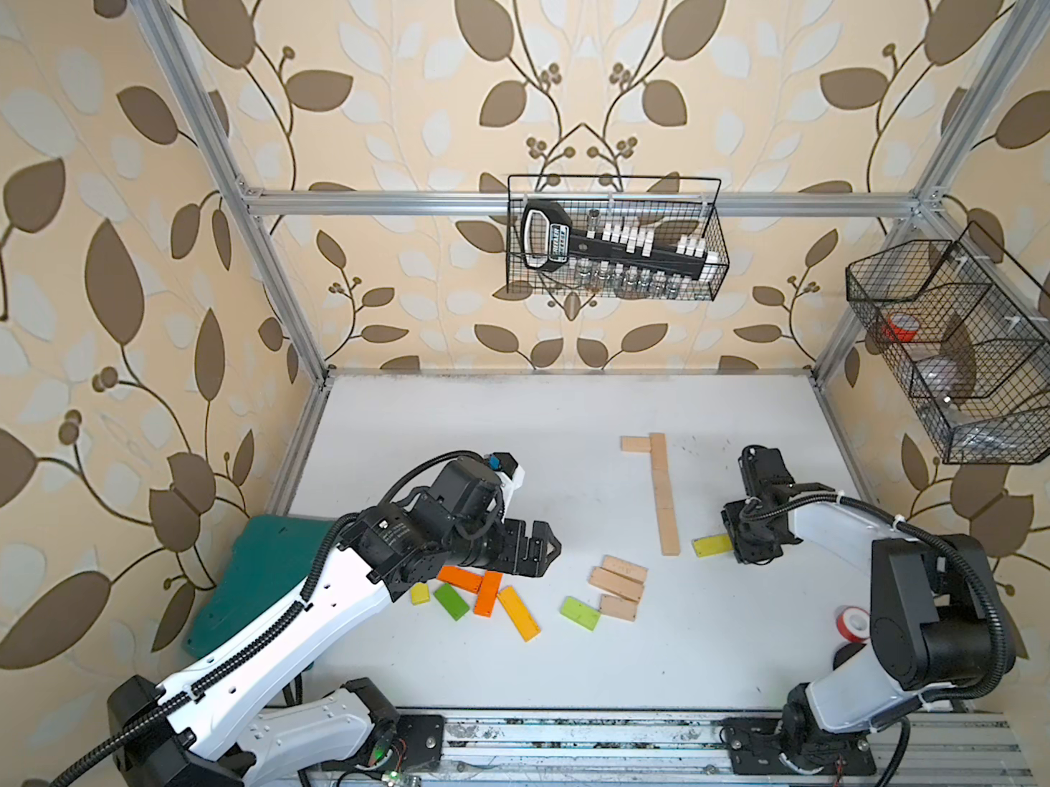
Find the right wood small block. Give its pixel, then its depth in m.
(630, 445), 1.092 m
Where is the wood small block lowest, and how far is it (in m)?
(612, 606), 0.878 m
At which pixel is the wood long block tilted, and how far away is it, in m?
(659, 463), 1.063 m
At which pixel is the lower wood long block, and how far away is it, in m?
(611, 581), 0.904 m
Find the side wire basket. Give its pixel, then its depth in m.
(998, 373), 0.742 m
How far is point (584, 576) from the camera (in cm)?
91.6
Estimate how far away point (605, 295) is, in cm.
113.4
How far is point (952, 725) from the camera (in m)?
0.780
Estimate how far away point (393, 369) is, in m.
1.253
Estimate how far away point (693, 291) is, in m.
0.890
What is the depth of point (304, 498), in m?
1.038
